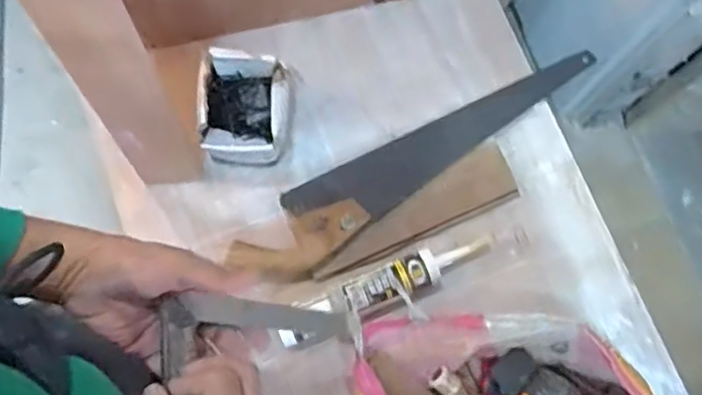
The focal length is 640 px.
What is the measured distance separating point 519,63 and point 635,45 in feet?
0.995

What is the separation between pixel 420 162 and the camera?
843 millimetres

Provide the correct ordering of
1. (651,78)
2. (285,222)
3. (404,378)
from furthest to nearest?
(651,78) → (285,222) → (404,378)

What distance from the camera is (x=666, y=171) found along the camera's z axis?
53.89 inches

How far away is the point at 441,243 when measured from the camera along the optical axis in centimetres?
83.7

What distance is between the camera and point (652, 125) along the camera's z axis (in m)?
1.346

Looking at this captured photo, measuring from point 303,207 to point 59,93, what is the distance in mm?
930

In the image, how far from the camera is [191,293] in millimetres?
537

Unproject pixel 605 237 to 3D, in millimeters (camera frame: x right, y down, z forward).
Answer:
(334, 52, 838)

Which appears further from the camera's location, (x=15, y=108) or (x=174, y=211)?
(x=15, y=108)

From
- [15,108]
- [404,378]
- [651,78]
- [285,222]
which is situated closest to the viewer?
[404,378]

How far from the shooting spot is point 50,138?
150.0cm

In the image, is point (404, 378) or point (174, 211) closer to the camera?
point (404, 378)

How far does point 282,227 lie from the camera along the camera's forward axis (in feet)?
2.682

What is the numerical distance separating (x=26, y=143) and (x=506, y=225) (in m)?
1.172

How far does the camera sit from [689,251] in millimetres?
1383

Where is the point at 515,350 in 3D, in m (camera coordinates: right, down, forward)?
(0.188, 0.174, 0.726)

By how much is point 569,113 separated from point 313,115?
67.8cm

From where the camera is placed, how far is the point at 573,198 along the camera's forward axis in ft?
2.774

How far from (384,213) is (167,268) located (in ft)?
1.243

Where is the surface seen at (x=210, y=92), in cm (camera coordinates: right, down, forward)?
(-18.5, -13.7, 83.7)

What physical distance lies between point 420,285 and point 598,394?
239 mm

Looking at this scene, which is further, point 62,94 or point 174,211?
point 62,94
